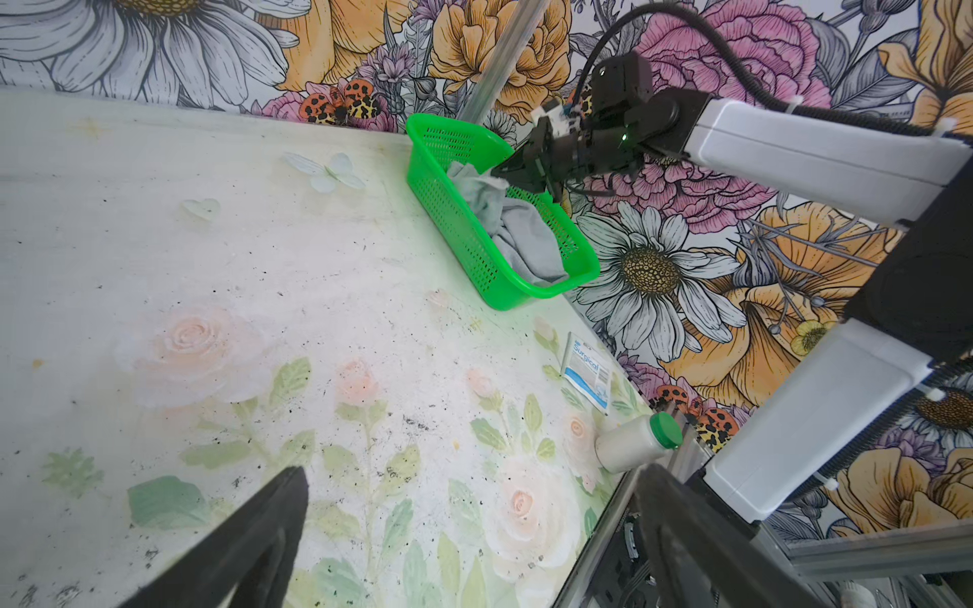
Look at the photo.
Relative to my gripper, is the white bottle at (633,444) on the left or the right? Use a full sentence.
To reach the white bottle at (633,444), the hand has to go right.
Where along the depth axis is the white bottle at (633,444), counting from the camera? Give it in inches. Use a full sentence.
The range from the camera to the white bottle at (633,444) is 17.5 inches.
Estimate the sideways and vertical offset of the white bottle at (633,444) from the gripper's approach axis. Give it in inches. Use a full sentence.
The gripper should go 8.3 inches to the right and 10.9 inches down.
